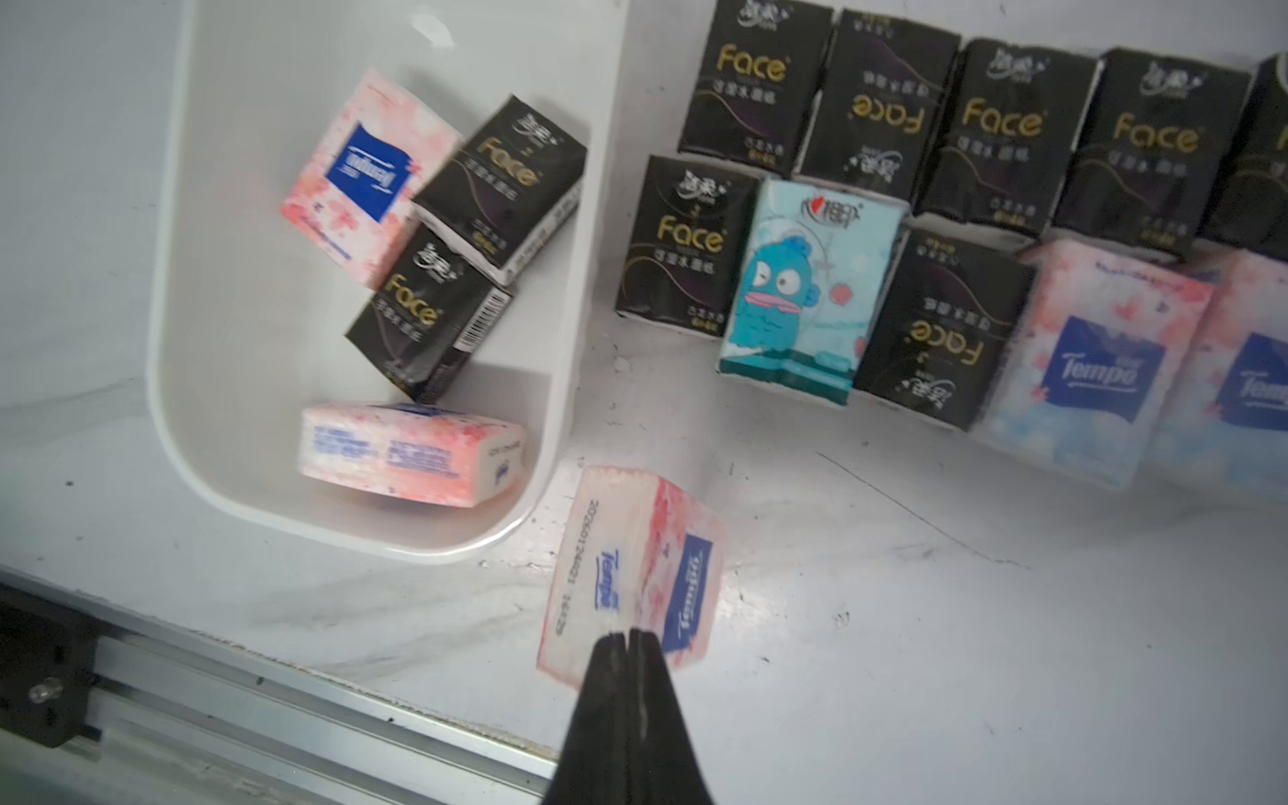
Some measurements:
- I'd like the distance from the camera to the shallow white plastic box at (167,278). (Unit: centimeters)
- ~17.5 cm
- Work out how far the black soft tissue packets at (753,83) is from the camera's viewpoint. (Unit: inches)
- ~7.1 in
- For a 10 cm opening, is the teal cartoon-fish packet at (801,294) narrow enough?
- Yes
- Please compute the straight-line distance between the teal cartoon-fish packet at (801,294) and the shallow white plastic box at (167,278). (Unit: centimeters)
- ~24.6 cm
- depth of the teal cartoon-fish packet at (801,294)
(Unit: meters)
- ~0.172 m
